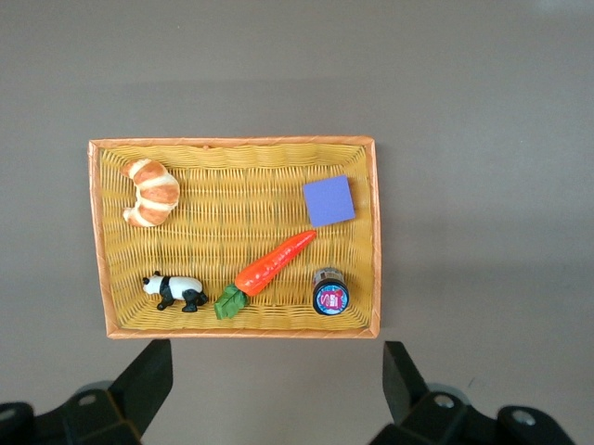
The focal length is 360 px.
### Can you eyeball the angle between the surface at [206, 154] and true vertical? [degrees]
28

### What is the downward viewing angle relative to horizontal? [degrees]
85

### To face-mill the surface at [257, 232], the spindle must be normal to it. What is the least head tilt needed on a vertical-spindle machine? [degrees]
1

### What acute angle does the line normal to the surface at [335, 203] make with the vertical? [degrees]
2

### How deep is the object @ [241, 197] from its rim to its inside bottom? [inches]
2.5

